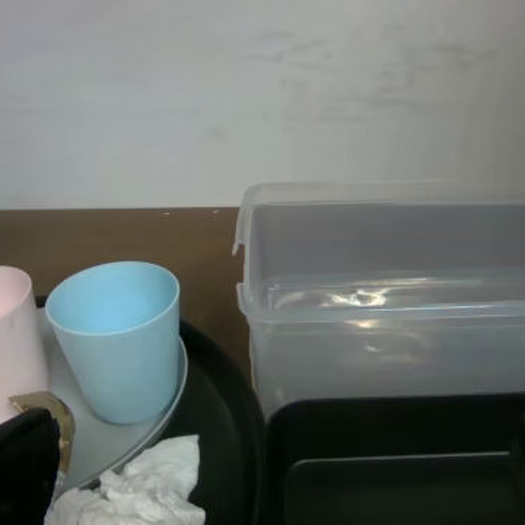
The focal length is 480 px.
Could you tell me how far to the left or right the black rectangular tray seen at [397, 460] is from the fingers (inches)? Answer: Right: 2.7 inches.
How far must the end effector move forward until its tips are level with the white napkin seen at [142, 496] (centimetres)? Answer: About 9.0 centimetres.
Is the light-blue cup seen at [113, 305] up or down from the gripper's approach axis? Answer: Down.
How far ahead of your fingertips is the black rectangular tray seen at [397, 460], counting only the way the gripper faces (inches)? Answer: About 5.5 inches.
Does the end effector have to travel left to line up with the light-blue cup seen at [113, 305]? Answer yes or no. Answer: Yes.
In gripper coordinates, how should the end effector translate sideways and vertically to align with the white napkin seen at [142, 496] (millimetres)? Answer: Left: 69 millimetres, then down: 130 millimetres.
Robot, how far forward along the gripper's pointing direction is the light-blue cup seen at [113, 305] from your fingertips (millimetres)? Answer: About 205 millimetres.
